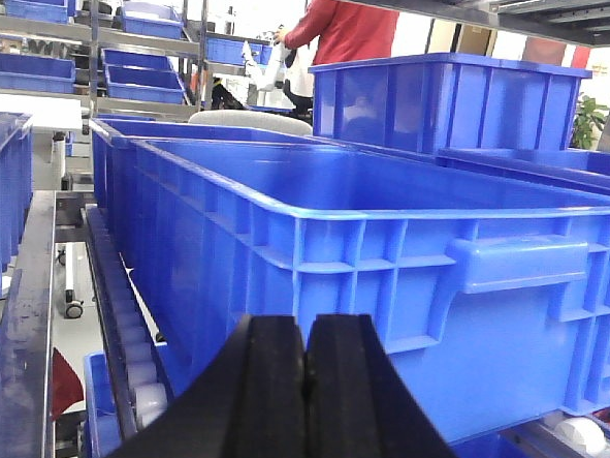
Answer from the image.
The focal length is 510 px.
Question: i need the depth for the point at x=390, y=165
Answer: 650 millimetres

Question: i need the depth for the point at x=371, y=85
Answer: 966 millimetres

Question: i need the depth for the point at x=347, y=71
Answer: 1022 millimetres

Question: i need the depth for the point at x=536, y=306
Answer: 359 millimetres

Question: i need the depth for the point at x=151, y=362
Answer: 421 millimetres

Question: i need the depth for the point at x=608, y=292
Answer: 395 millimetres

